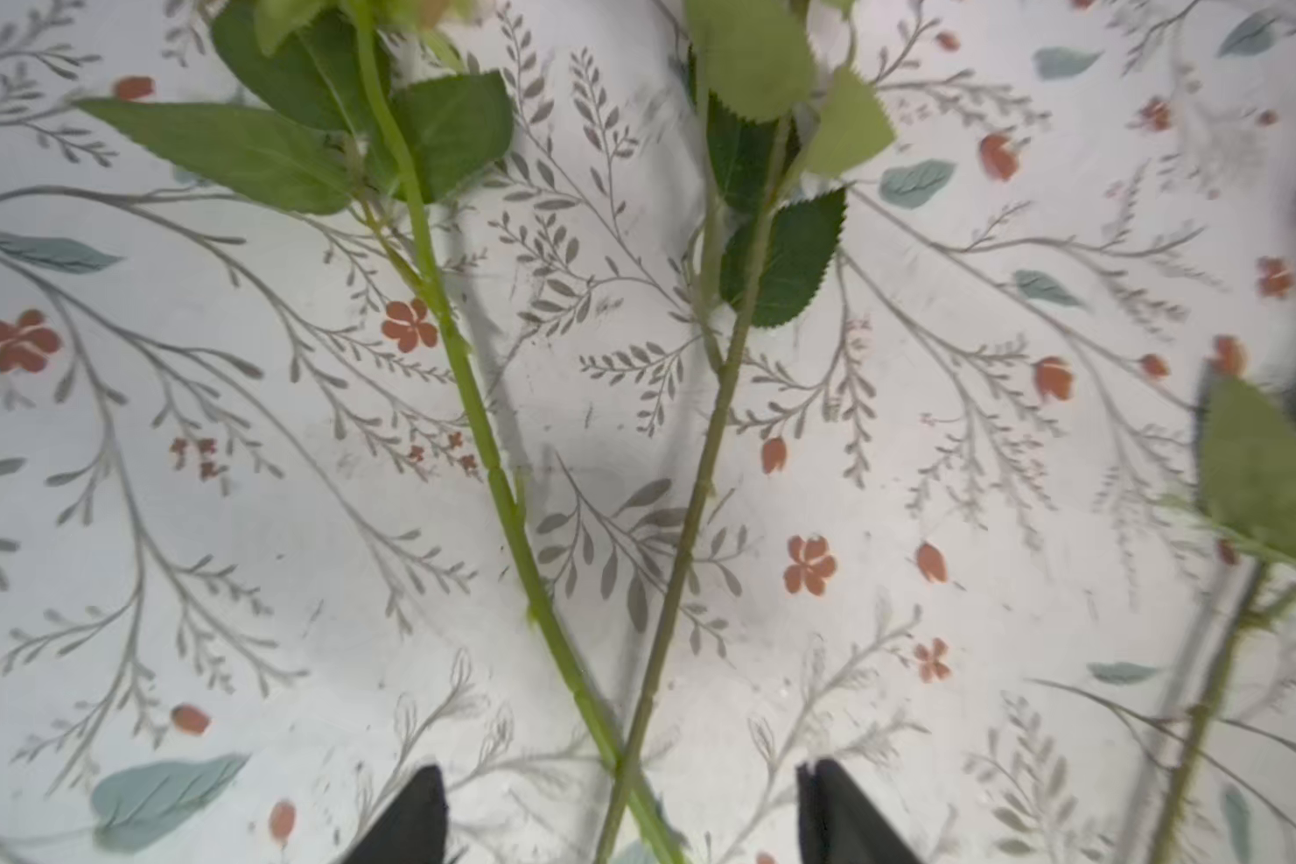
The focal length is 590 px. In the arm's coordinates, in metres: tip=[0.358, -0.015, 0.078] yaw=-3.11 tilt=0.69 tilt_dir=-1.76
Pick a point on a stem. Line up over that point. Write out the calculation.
Stem: at (428, 281)
Spot straight below the gripper: (578, 722)
Error right in the picture: about -0.041 m
Error up in the picture: about 0.102 m
Picture right, in the arm's axes = (cos(yaw), sin(yaw)) = (cos(-3.11), sin(-3.11)) = (-1.000, -0.032)
Picture up, in the arm's axes = (-sin(yaw), cos(yaw)) = (0.032, -1.000)
Move = error right * picture right + error up * picture up = -0.041 * (-1.000, -0.032) + 0.102 * (0.032, -1.000) = (0.044, -0.101) m
Goal = tip + move = (0.358, -0.015) + (0.044, -0.101) = (0.402, -0.116) m
Distance to move = sqrt(0.044^2 + (-0.101)^2) = 0.110 m
Already lined up (within 0.02 m)? 0.110 >= 0.02, so no
